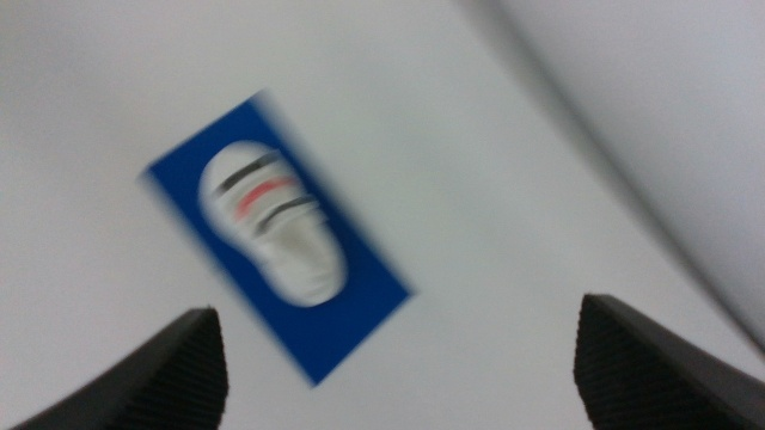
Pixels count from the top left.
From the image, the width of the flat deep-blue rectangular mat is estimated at 9.2 centimetres.
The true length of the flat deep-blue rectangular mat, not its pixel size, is 18.6 centimetres.
